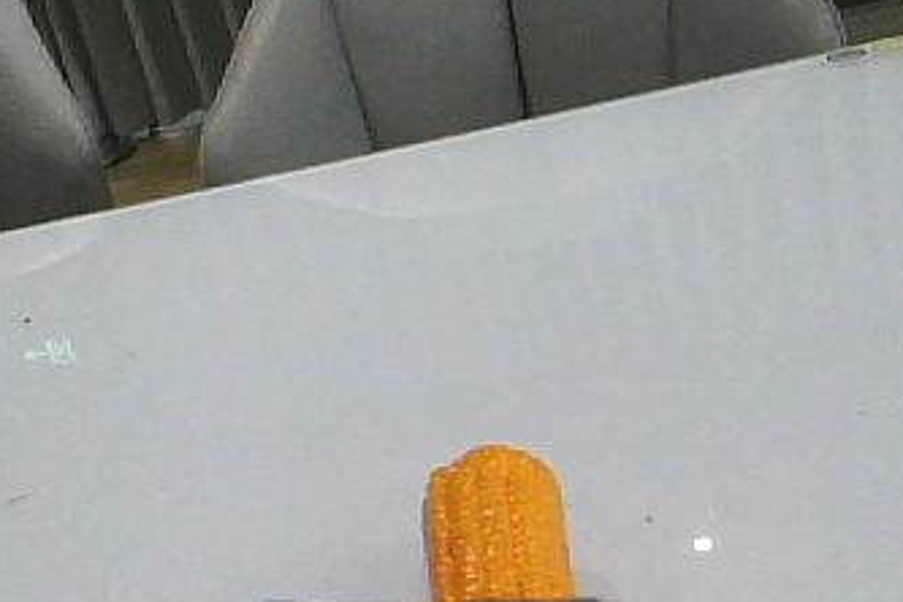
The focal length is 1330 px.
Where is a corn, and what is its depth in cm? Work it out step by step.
Pixel: (497, 530)
Edge pixels: (429, 549), (566, 531)
Size in the image = √((566 − 429)² + (549 − 531)²) = 138 px
Real size ≈ 4.1 cm
Depth = focal length × real size / size in the image = 1330 × 4.1 / 138 = 39.5 cm
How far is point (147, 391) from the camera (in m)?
0.640
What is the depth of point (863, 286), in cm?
56.7
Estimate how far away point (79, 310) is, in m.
0.759
